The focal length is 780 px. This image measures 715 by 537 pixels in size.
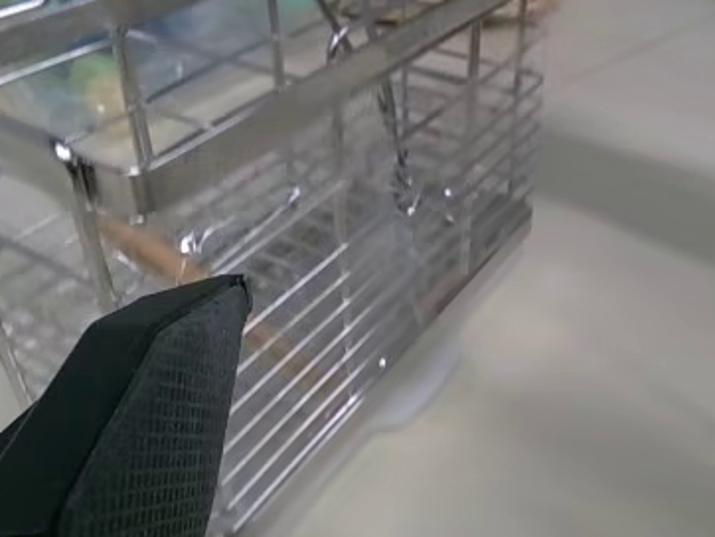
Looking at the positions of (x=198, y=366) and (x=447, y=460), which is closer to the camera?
(x=198, y=366)

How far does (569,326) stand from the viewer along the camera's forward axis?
31.4cm

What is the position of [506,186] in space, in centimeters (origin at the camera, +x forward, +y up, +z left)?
(33.1, 3.5, -6.4)

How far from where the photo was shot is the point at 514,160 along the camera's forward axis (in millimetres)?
316

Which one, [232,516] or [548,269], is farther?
[548,269]

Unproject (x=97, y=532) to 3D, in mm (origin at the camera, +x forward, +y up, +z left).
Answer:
(64, -21, 20)

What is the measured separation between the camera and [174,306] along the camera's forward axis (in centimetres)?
8.6

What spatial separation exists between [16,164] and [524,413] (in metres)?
0.188

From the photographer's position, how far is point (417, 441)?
27.3 centimetres

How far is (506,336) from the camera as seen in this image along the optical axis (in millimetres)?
313

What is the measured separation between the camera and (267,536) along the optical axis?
24.7 centimetres

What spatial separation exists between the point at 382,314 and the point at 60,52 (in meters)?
0.130

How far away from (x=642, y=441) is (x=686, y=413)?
0.88 inches

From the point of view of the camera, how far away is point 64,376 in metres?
0.073

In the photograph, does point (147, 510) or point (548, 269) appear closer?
point (147, 510)

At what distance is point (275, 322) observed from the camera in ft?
0.767
